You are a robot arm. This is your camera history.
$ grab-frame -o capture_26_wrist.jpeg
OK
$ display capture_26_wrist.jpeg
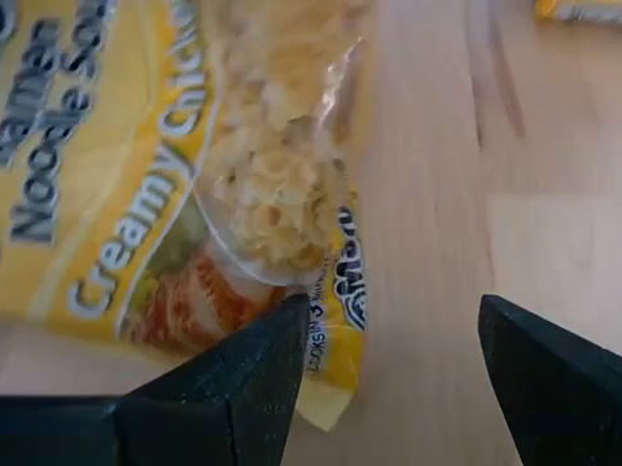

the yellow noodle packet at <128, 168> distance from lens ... 4 inches
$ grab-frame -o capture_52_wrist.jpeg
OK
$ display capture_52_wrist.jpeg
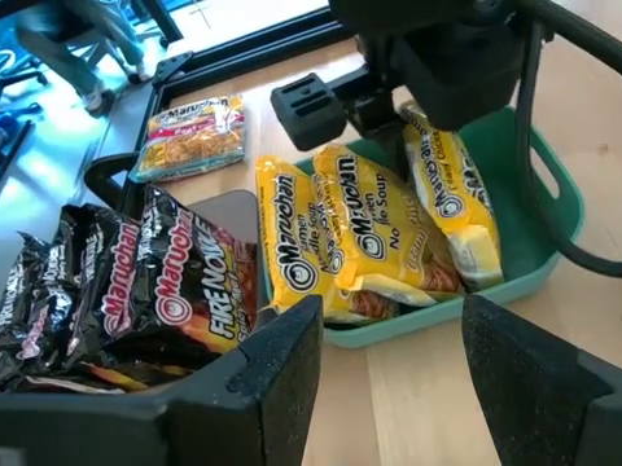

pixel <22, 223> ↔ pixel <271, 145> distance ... 92 inches
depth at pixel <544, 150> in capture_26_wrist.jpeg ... 6 inches
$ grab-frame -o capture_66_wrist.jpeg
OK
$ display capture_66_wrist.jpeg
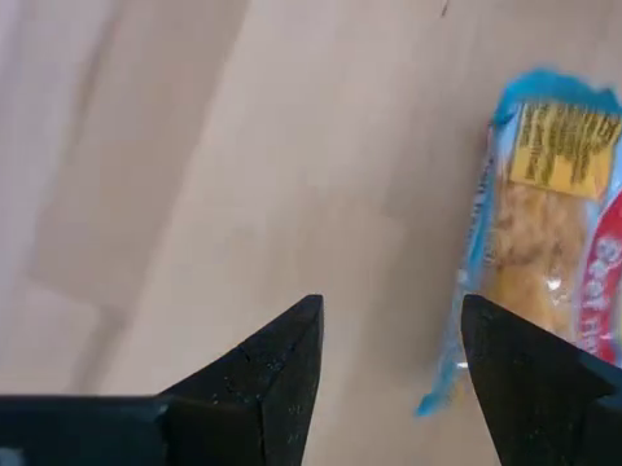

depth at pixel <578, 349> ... 3 inches
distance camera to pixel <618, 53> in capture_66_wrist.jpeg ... 7 inches
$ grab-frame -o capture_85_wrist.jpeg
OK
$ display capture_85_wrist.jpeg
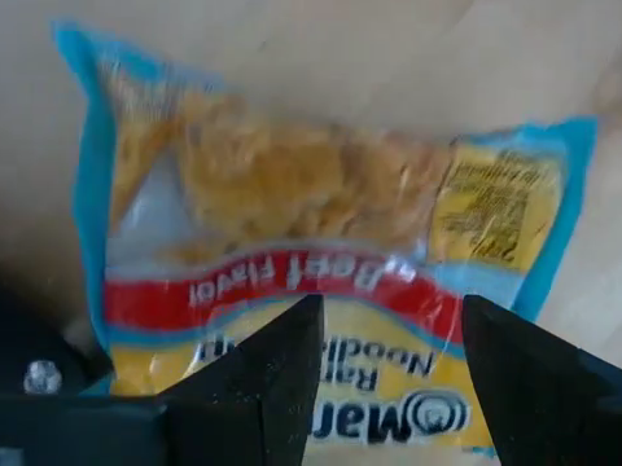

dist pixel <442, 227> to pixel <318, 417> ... 3 inches
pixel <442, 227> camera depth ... 5 inches
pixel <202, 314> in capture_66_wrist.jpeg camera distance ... 7 inches
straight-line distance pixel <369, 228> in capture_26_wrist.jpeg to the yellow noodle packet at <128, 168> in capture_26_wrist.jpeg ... 3 inches
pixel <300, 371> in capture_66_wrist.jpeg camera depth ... 3 inches
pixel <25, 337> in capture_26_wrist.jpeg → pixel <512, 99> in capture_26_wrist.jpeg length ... 7 inches
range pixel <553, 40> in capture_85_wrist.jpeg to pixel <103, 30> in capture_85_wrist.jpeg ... 6 inches
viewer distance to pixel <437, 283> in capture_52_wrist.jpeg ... 10 inches
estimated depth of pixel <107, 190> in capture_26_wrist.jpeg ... 4 inches
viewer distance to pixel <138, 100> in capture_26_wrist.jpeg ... 4 inches
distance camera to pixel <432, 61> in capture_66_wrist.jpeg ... 7 inches
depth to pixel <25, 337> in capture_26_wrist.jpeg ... 5 inches
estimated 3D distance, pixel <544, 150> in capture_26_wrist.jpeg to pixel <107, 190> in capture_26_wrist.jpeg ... 6 inches
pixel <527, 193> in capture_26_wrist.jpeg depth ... 5 inches
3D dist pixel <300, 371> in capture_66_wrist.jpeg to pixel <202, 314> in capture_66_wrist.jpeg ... 4 inches
